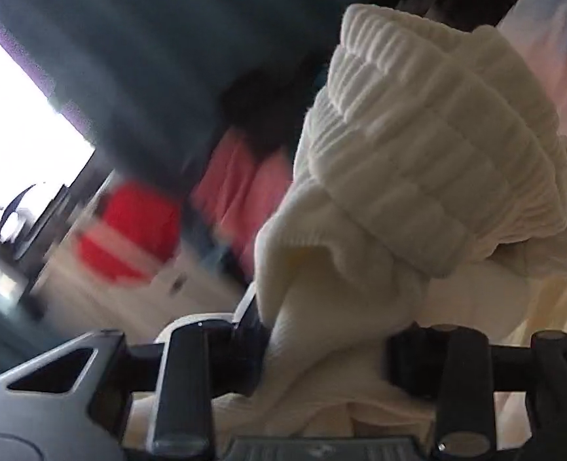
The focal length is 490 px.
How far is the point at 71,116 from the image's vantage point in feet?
4.889

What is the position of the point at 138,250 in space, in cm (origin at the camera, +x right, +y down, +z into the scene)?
(-43.4, 6.3, 141.3)

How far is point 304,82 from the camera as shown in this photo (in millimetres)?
1280

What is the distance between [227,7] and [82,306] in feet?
4.185

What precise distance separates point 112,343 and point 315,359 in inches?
1.64

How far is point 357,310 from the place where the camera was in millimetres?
99

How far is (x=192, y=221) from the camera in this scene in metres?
1.542

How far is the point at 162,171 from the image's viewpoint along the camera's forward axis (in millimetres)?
1581

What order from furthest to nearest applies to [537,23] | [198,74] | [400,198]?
[198,74]
[537,23]
[400,198]

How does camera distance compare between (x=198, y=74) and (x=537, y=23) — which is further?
(x=198, y=74)

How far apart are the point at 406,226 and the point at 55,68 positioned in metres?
1.620

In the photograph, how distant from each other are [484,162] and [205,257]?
4.922 ft

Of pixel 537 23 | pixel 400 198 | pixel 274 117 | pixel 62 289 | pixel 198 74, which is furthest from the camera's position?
pixel 62 289

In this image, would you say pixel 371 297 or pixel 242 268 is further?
pixel 242 268

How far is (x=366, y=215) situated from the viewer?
3.74 inches

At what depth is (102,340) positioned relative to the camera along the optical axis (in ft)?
0.298

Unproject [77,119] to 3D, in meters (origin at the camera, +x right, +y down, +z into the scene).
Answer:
(-0.694, -0.356, 1.495)

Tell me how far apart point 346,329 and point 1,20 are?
169.6 cm

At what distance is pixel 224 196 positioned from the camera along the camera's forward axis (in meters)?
1.427

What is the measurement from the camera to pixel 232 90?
5.004 feet

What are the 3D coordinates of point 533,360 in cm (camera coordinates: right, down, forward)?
(4.6, 2.5, 8.0)

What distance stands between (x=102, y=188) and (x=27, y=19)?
2.062 ft

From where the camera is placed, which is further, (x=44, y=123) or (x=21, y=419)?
(x=44, y=123)
